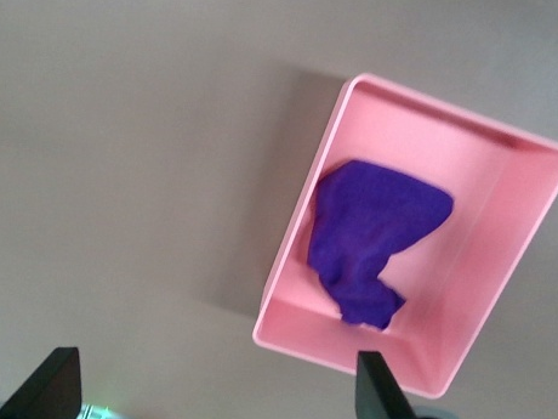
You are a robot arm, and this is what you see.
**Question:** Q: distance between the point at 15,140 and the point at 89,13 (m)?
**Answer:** 0.184 m

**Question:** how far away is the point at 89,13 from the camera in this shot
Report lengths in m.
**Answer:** 0.515 m

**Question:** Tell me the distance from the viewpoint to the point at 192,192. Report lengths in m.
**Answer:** 0.589 m

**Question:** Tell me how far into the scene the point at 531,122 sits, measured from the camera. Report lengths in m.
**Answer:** 0.563 m

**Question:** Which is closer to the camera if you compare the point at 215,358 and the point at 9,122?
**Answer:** The point at 9,122

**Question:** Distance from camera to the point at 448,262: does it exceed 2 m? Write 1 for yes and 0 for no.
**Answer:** 0

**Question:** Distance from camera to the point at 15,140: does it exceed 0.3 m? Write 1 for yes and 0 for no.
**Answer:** 1

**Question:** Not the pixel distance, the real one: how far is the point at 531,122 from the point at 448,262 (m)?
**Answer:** 0.199 m

